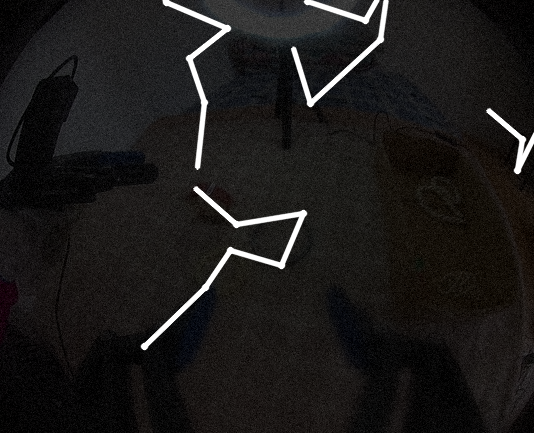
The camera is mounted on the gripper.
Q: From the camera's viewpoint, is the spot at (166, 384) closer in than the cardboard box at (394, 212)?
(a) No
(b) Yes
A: b
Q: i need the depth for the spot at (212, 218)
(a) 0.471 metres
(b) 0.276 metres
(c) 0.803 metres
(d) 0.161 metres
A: b
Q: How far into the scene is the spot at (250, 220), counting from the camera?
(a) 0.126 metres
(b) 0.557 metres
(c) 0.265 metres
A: c
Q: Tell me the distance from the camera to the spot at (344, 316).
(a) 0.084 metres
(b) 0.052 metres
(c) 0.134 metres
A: a
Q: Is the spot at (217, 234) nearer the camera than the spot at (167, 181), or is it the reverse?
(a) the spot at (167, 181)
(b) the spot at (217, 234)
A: b
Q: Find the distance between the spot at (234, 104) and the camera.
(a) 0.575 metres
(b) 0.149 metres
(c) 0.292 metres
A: a
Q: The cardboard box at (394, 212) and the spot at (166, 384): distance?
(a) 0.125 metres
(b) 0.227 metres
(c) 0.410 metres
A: b
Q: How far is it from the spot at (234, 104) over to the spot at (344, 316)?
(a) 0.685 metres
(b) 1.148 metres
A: a
